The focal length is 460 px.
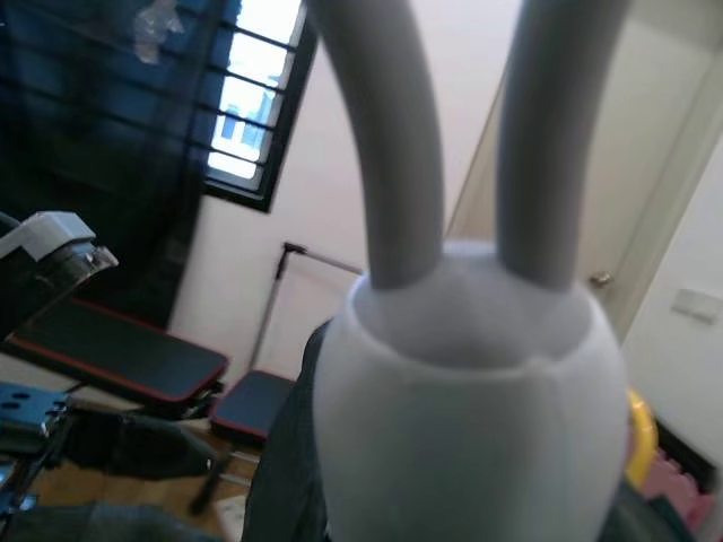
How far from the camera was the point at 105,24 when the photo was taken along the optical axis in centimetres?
115.9

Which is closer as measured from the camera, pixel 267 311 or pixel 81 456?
pixel 81 456

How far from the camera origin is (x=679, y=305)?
51.79 inches

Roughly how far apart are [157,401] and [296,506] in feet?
3.22

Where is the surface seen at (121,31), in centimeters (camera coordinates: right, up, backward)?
(-61.8, 60.0, -116.4)

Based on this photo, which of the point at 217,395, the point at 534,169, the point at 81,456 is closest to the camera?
the point at 534,169

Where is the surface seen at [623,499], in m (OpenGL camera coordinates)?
(0.038, -0.035, -0.067)

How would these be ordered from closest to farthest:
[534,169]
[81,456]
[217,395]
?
[534,169]
[81,456]
[217,395]

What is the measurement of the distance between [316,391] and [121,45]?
139.3cm

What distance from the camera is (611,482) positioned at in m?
0.06

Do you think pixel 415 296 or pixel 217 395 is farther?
pixel 217 395

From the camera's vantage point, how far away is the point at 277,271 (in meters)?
1.28

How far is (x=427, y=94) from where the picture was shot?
0.181ft

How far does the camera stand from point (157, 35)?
46.04 inches

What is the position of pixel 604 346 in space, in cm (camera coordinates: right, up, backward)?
(3.4, -1.1, -6.3)

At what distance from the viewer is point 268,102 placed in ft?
4.06

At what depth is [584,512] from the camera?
63 mm

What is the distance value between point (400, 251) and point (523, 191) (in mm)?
17

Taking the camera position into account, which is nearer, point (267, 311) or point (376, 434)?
point (376, 434)

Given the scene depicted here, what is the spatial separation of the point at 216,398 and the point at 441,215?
1061 mm

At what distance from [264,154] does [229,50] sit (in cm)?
27.7

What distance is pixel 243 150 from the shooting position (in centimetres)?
126.6

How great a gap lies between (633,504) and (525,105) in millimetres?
60
